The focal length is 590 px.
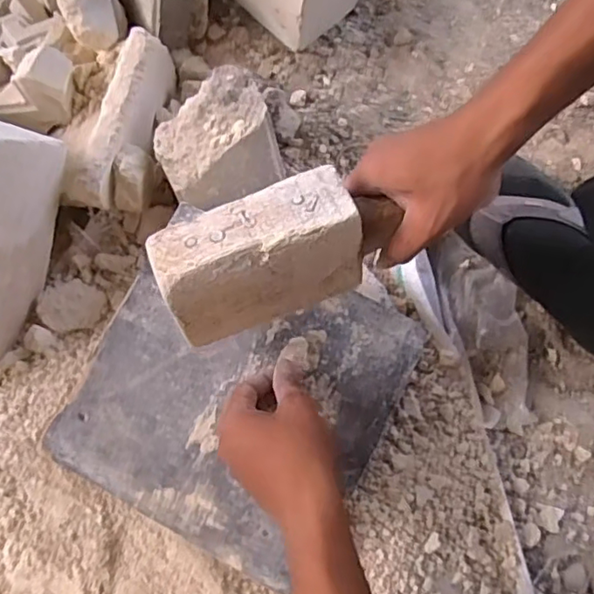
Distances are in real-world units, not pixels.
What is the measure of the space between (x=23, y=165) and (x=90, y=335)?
162 millimetres

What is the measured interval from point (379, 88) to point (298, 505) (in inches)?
18.32

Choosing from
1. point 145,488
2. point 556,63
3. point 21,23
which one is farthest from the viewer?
point 21,23

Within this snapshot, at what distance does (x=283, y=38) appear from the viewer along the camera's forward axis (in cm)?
64.3

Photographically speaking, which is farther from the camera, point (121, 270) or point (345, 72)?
point (345, 72)

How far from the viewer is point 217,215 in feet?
1.26

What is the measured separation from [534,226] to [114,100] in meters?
0.40

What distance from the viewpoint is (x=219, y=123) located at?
52.9 centimetres

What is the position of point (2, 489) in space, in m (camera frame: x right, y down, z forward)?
(-0.249, 0.162, 0.494)

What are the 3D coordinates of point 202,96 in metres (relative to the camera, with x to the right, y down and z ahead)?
(-0.086, -0.182, 0.532)

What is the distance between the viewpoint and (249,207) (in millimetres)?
387

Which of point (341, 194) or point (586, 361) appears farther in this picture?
point (586, 361)

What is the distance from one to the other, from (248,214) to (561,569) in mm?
435

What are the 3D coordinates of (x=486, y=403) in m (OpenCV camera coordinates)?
(0.181, 0.101, 0.562)

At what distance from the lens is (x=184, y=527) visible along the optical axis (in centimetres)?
46.7

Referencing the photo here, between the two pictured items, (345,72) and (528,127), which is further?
(345,72)

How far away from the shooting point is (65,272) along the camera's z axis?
57.7 centimetres

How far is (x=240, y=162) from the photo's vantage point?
537 millimetres

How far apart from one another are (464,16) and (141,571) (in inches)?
25.21

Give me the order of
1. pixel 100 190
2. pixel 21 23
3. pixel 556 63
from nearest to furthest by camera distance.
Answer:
pixel 556 63, pixel 100 190, pixel 21 23

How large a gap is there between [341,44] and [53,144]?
33.0 centimetres

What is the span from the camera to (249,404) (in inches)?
16.97

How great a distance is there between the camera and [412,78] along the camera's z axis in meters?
0.64
